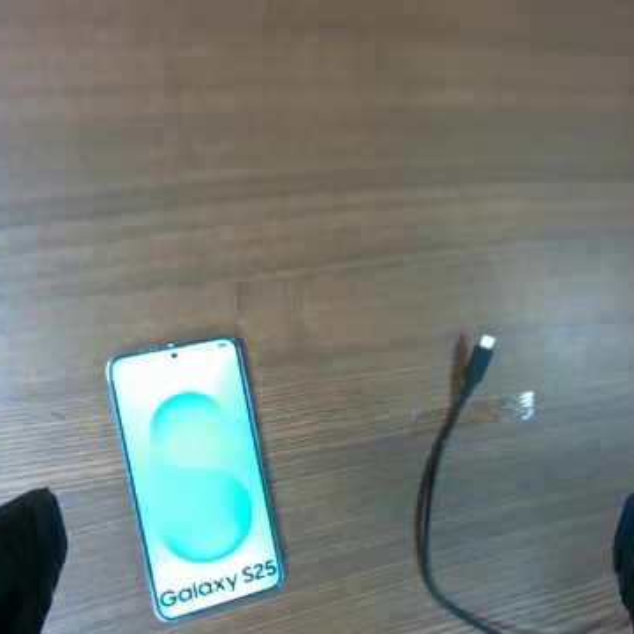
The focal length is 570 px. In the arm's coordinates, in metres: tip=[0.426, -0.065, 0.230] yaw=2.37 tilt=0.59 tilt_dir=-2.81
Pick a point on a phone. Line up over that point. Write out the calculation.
Phone: at (176, 384)
Where the gripper would land: (226, 405)
Offset right in the image ≈ -0.026 m
Offset up in the image ≈ 0.011 m
Image right, in the arm's axes = (cos(yaw), sin(yaw)) = (cos(2.37), sin(2.37)) = (-0.717, 0.697)
Image up, in the arm's axes = (-sin(yaw), cos(yaw)) = (-0.697, -0.717)
Move = offset right × image right + offset up × image up = -0.026 × (-0.717, 0.697) + 0.011 × (-0.697, -0.717) = (0.011, -0.026) m
Goal = tip + move = (0.426, -0.065) + (0.011, -0.026) = (0.437, -0.091) m
Length of the move = √(0.011² + (-0.026)²) = 0.028 m
Lined up before the move (within 0.02 m)? 0.028 ≥ 0.02, so no
